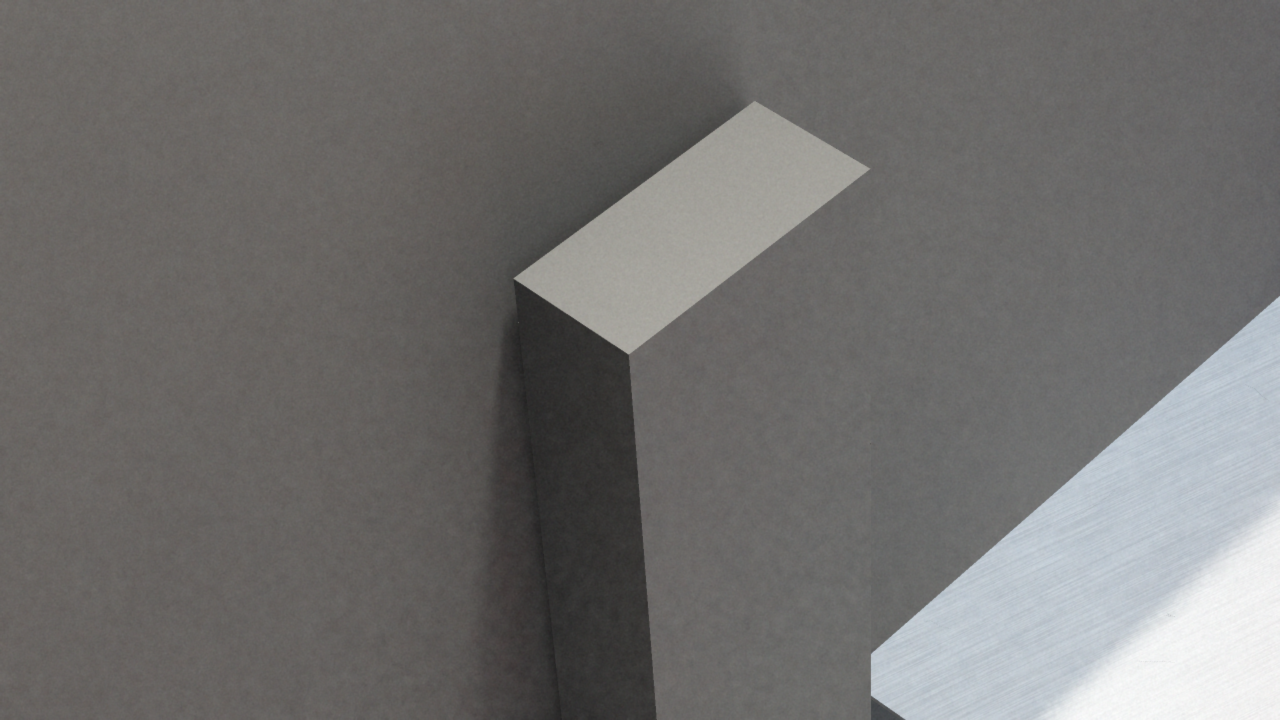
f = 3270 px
Tell me the distance from the viewpoint to point (675, 501). (in cm) Roughly is fine.
I'd say 53 cm.

Now find how far point (838, 606) is from point (675, 501). (in cm) Roughly is fine.
Best guess: 7 cm.

How far away does point (528, 8) sit from the point where this was shot? (in cm) Roughly is fine.
Maybe 48 cm.

Please report the distance between the lens and point (1044, 495). (in cm) Roughly is fine.
I'd say 69 cm.

which is nearer, point (1051, 553) or point (930, 493)
It's point (930, 493).

